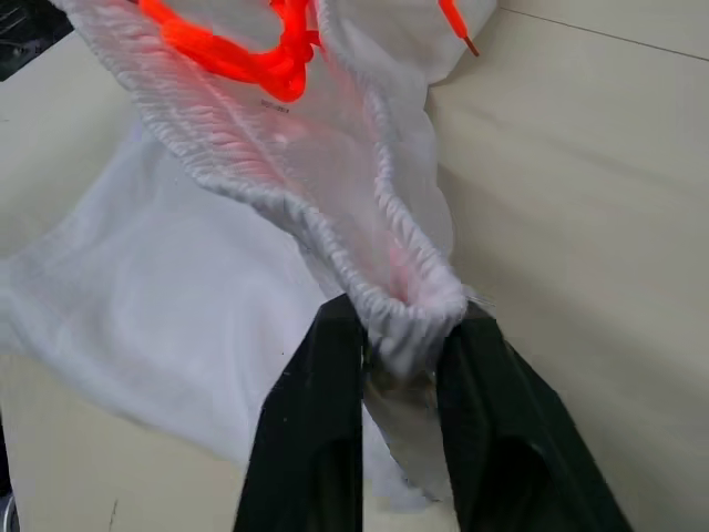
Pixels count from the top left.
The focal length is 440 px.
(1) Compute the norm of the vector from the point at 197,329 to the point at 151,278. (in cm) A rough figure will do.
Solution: approx 5cm
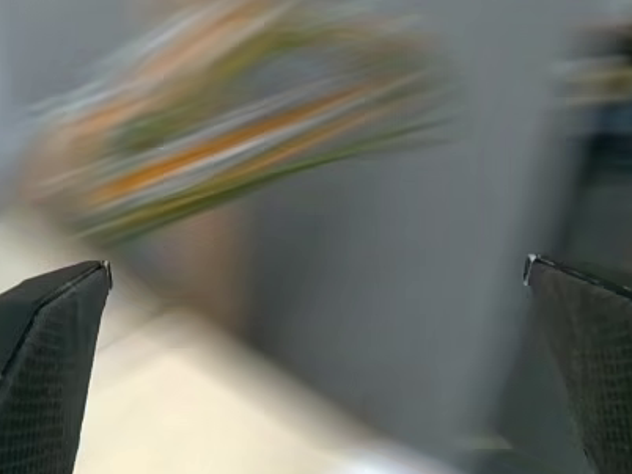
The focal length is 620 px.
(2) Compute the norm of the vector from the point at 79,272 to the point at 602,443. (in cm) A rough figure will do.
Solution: approx 8cm
